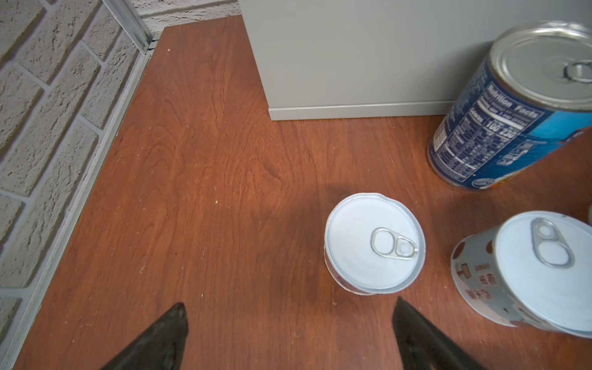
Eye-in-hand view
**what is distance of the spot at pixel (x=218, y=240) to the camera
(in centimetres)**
25.0 cm

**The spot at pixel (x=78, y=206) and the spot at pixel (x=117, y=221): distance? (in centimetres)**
14.8 cm

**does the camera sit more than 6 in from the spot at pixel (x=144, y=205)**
yes

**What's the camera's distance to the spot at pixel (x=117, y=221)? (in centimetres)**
28.3 cm

